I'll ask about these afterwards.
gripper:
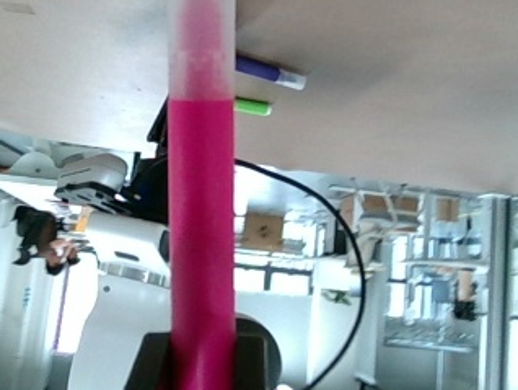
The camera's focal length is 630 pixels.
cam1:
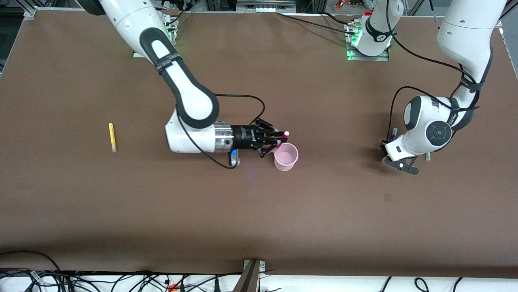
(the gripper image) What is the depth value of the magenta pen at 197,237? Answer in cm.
14.8 centimetres.

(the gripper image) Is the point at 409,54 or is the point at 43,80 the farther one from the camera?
The point at 43,80.

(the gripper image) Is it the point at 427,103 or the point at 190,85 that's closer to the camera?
The point at 190,85.

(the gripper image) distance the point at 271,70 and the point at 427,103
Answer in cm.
20.3 centimetres.

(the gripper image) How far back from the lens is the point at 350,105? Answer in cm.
77.3 centimetres.

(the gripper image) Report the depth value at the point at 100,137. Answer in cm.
115.8 centimetres.

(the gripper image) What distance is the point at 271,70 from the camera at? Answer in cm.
65.3 centimetres.

